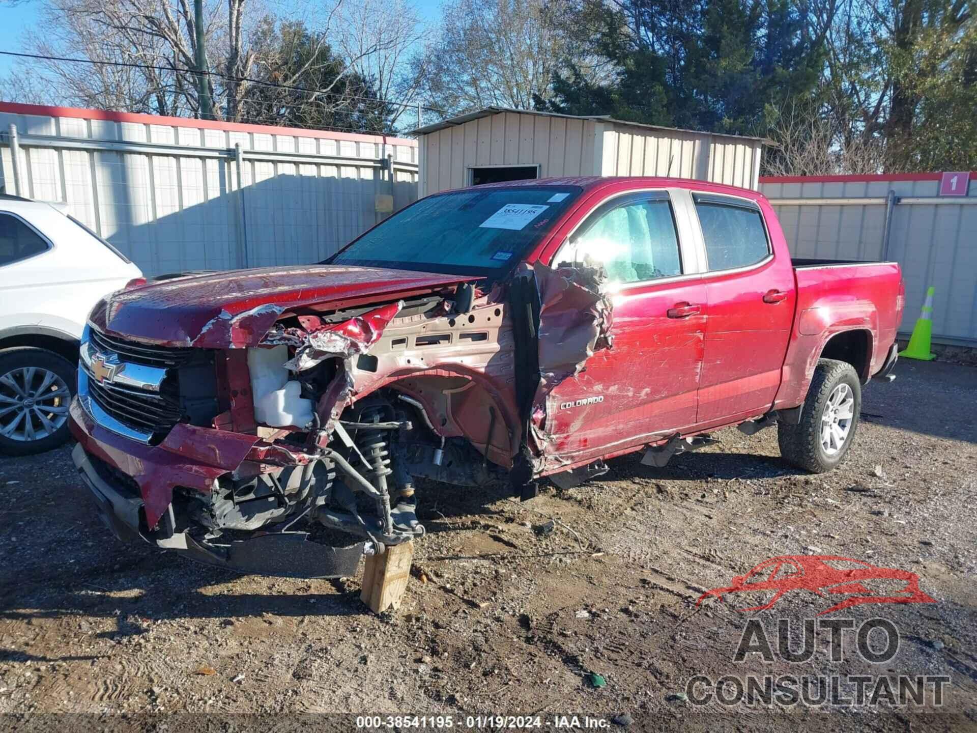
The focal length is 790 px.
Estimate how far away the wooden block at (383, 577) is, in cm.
357.2
